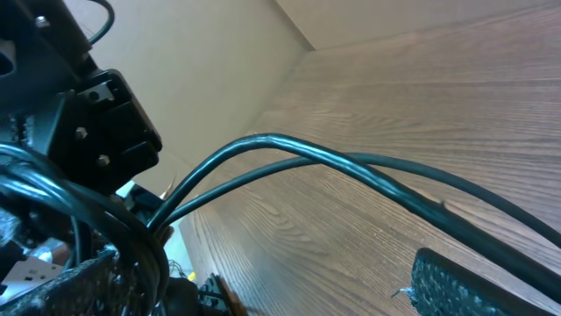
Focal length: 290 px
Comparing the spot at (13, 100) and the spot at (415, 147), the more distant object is the spot at (415, 147).
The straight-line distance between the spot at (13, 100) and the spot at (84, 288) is 15.1 cm.
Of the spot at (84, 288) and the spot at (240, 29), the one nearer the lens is the spot at (84, 288).
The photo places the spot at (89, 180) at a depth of 17.4 cm.
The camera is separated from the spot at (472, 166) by 39.5 cm.
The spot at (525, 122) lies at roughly 37.8 cm from the camera.
